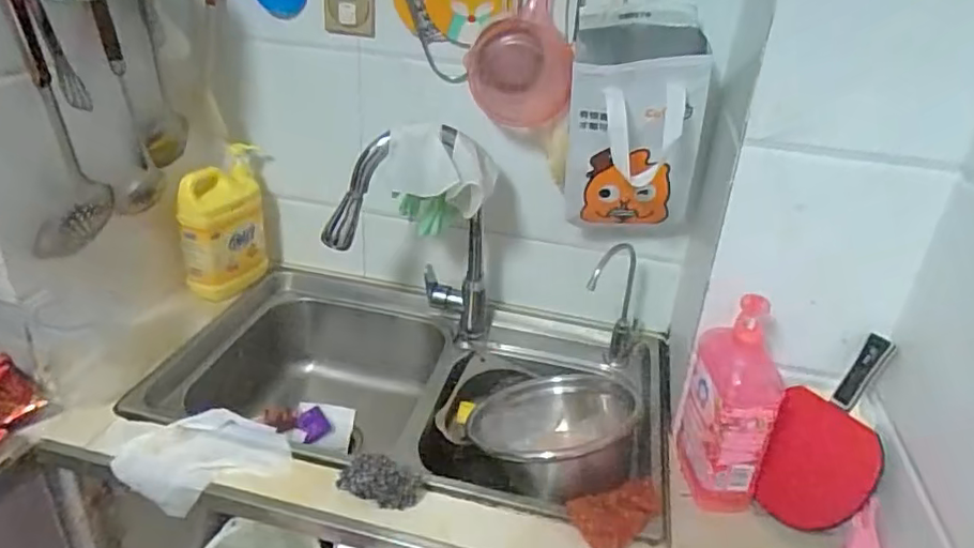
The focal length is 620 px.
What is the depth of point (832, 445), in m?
0.762
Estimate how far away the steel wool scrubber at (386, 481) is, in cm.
77.1
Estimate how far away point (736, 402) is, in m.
0.741
